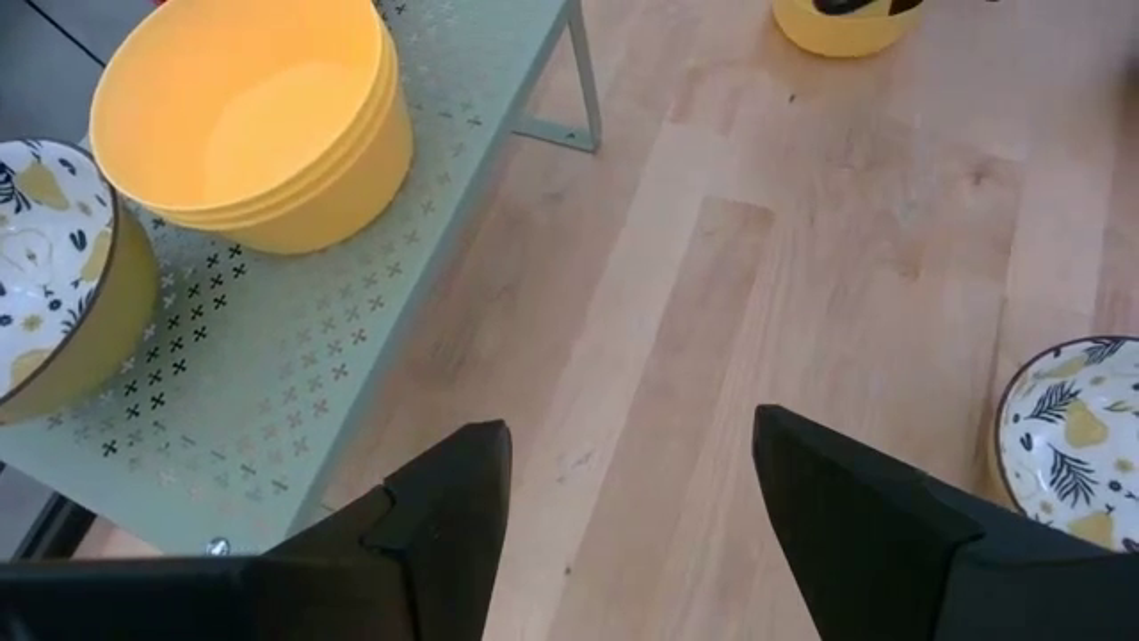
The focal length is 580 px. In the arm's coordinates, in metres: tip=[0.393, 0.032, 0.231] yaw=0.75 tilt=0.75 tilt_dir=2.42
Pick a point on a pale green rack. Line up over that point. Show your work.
Pale green rack: at (321, 357)
Spot straight below the gripper: (632, 522)
Gap right in the image ≈ -0.123 m
Gap up in the image ≈ 0.054 m
Image right, in the arm's axes = (cos(yaw), sin(yaw)) = (cos(0.75), sin(0.75)) = (0.732, 0.682)
Image up, in the arm's axes = (-sin(yaw), cos(yaw)) = (-0.682, 0.732)
Move = gap right * image right + gap up * image up = -0.123 * (0.732, 0.682) + 0.054 * (-0.682, 0.732) = (-0.127, -0.044) m
Target = tip + move = (0.393, 0.032) + (-0.127, -0.044) = (0.266, -0.012) m
Length of the move = sqrt((-0.127)^2 + (-0.044)^2) = 0.134 m
Already lined up (within 0.02 m)? 0.134 >= 0.02, so no
